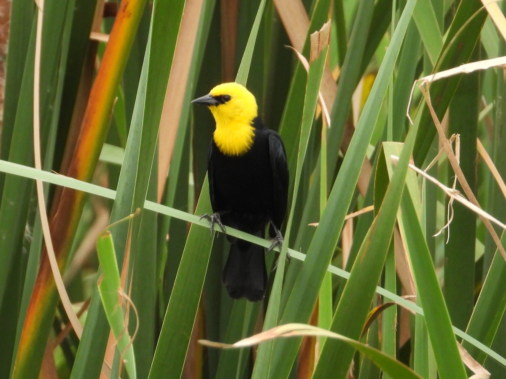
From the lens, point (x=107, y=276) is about 32.8 cm away.
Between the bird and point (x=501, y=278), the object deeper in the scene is the bird.
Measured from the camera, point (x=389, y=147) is 36.8 cm away.
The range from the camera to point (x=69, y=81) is 44.7 cm.
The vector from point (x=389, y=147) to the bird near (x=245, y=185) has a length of 22.5 cm.
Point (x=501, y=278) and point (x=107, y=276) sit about 19.1 cm from each other.
